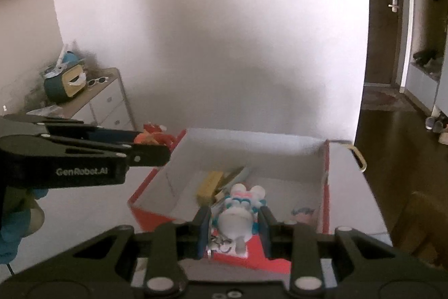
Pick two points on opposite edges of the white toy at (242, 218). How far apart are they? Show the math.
Physical span: about 2.0 cm
Opposite edges: (223, 211), (255, 223)
Span in pixels = sqrt((255 - 223)^2 + (223 - 211)^2) = 34 px
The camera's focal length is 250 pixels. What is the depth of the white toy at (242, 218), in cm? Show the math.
Distance from the camera = focal length * physical span / span in pixels = 250 * 2.0 / 34 = 14.7 cm
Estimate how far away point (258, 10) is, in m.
0.96
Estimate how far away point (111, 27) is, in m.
1.03
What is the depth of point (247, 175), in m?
0.47
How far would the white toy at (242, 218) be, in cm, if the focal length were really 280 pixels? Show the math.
Distance from the camera = focal length * physical span / span in pixels = 280 * 2.0 / 34 = 16.5 cm
